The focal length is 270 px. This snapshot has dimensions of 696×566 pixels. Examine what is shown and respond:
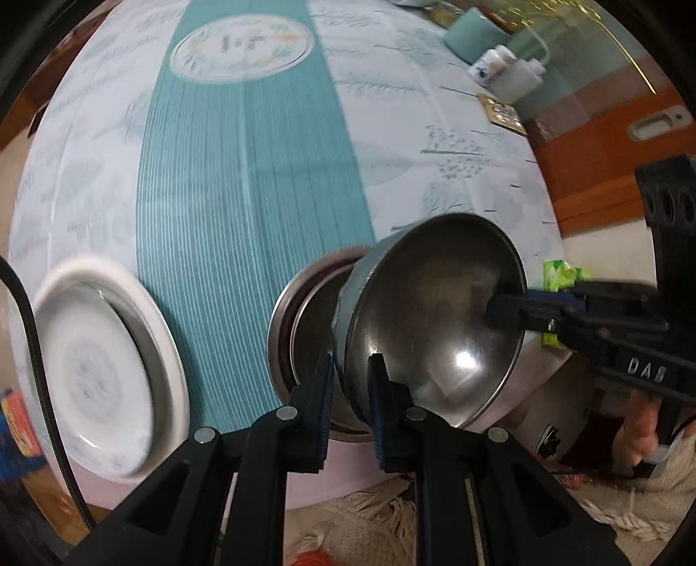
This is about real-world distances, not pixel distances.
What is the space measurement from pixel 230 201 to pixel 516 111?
0.562 metres

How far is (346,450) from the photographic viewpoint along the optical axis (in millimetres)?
227

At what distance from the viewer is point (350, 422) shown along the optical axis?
0.542 ft

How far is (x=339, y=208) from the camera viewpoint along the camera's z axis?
241mm

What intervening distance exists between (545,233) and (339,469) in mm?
445

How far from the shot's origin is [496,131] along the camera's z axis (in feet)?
1.085

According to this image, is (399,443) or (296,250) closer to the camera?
(399,443)

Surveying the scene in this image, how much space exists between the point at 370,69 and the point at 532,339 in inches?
17.40

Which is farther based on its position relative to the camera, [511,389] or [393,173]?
[511,389]

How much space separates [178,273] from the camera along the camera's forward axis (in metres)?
0.195

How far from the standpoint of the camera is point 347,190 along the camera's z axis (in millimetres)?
245

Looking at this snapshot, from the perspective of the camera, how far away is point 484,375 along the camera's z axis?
15.1 centimetres

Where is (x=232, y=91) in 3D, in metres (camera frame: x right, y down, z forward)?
(-0.126, -0.225, 0.215)

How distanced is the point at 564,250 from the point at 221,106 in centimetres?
56.3

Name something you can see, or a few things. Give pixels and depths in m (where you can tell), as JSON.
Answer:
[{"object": "white oval emblem", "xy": [242, 48]}, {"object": "round steel bowl", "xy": [435, 322], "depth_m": 0.153}, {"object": "tabletop", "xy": [435, 144], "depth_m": 0.285}, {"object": "white round ceramic plate", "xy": [105, 370]}]

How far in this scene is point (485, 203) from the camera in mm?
301

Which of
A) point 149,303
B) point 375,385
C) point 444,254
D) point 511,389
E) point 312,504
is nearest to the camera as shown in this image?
point 375,385

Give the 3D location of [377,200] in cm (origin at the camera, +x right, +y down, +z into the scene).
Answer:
(3.0, -9.3, 25.3)
